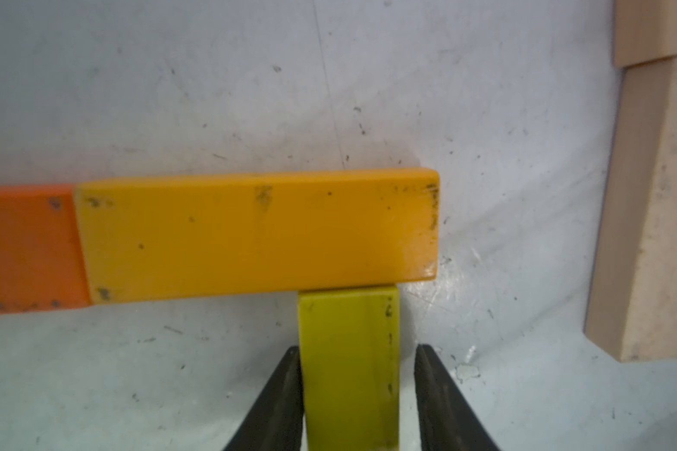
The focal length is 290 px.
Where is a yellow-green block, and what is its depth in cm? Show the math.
Pixel: (348, 358)
Endpoints: (302, 368), (399, 368)
Apparent span = 399 - 302 = 97 px
Physical span ≈ 2.7 cm
Distance = focal length × physical span / apparent span = 290 × 2.7 / 97 = 8.1 cm
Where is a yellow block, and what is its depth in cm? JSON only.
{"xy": [256, 233], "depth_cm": 7.5}
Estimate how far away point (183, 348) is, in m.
0.090
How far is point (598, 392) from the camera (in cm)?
11.1
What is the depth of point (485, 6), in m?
0.081
